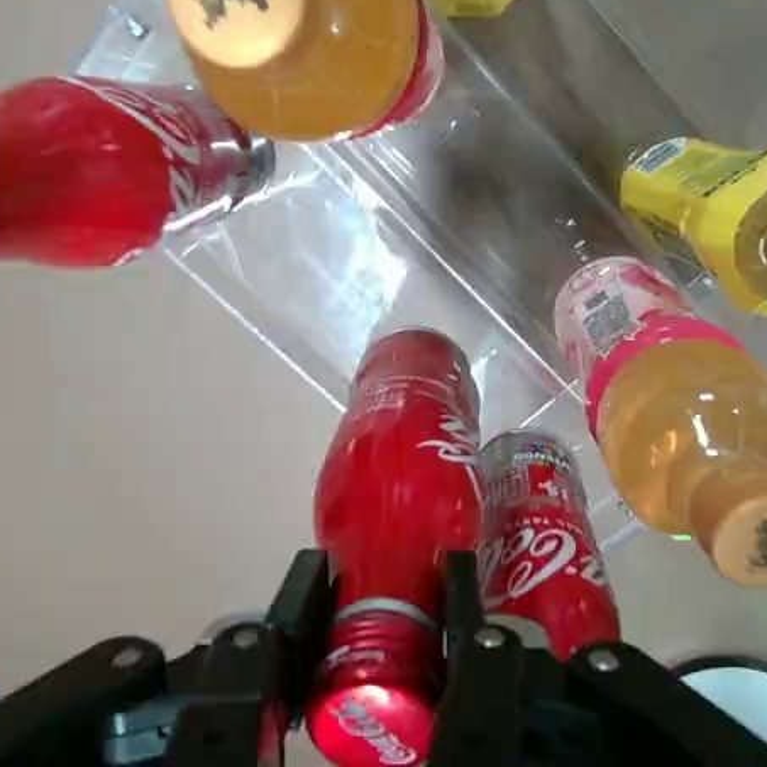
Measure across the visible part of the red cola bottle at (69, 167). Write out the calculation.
Actual size ≈ 4.7 cm
Endpoints: (61, 78), (80, 267)
Apparent size = √((80 - 61)² + (267 - 78)²) = 190 px
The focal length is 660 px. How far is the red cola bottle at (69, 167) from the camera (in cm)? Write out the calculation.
Distance = focal length × actual size / apparent size = 660 × 4.7 / 190 = 16.3 cm
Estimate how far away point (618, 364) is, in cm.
24.0
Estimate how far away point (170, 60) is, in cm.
25.8
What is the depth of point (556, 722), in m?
0.098
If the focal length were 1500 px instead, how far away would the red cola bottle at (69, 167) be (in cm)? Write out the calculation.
Distance = focal length × actual size / apparent size = 1500 × 4.7 / 190 = 37.1 cm
